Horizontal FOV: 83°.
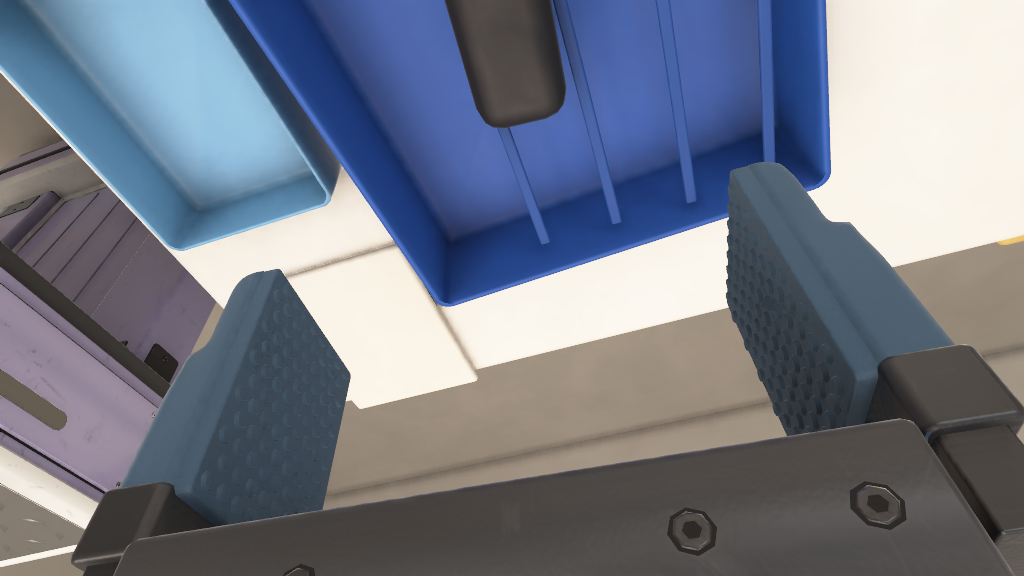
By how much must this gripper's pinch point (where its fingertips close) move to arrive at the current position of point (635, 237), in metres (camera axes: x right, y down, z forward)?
(0.082, -0.033, 0.257)

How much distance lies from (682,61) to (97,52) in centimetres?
37.3

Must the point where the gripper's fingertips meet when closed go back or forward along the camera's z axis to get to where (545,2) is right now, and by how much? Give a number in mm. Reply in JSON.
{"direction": "forward", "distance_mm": 142}

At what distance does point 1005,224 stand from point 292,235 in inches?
23.35

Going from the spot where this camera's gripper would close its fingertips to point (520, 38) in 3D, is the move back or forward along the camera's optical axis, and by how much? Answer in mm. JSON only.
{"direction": "forward", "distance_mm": 147}

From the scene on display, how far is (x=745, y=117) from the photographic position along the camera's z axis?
0.408 meters

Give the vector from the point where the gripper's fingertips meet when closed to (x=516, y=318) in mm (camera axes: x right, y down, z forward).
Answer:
(4, 29, 410)

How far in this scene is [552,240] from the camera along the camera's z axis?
0.420m

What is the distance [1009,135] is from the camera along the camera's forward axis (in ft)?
1.413

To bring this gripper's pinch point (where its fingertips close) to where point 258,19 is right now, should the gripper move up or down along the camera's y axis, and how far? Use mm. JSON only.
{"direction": "up", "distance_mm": 134}

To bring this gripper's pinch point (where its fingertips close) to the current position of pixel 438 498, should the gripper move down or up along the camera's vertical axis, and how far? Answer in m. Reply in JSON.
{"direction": "down", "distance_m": 0.025}

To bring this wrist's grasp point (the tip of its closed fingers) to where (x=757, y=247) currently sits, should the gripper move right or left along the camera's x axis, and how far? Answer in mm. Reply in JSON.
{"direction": "right", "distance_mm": 44}

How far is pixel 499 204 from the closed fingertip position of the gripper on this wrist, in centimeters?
32.5

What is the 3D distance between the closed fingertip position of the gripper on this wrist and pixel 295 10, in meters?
0.285

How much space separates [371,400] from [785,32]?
0.485 metres

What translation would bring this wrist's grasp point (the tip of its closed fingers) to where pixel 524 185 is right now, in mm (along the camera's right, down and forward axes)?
(7, -64, 235)

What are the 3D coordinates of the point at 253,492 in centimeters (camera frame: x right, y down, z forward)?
(-4.5, 3.5, 10.0)

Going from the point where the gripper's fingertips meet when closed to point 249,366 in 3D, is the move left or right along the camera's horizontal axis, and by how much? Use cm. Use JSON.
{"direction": "left", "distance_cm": 4.9}

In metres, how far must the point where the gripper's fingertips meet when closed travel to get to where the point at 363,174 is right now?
0.248

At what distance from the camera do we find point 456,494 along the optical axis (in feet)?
0.222
